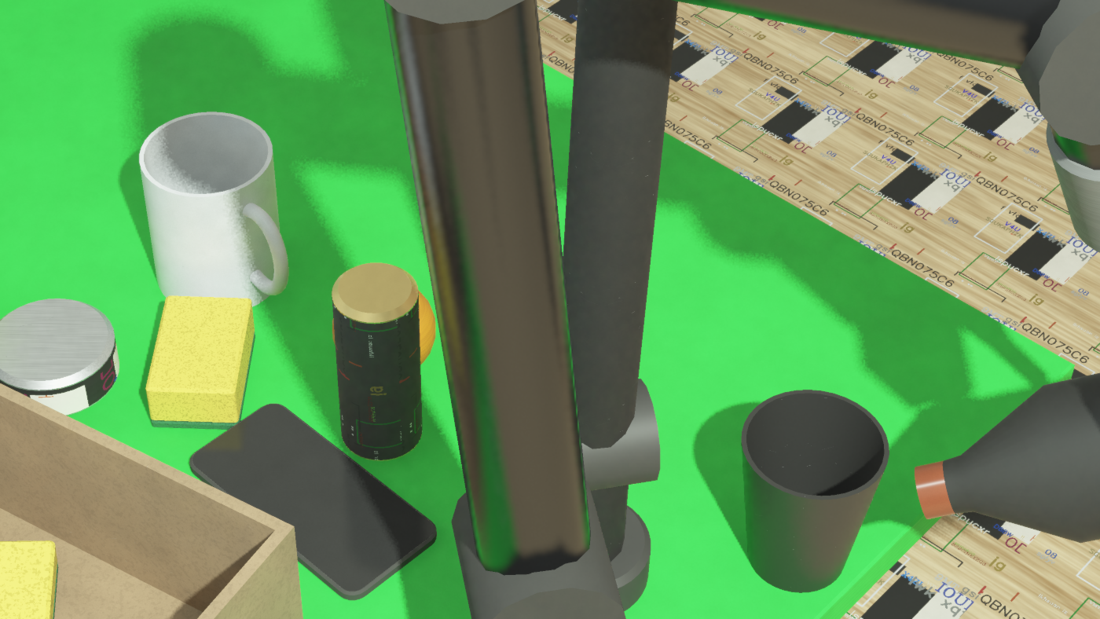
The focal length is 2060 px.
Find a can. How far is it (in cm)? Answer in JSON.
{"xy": [378, 360], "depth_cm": 126.6}
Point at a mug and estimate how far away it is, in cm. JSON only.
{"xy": [218, 225], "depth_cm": 137.2}
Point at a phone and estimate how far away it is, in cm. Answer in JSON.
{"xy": [317, 499], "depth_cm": 130.2}
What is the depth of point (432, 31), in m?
0.785
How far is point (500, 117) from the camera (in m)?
0.816
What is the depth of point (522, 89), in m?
0.815
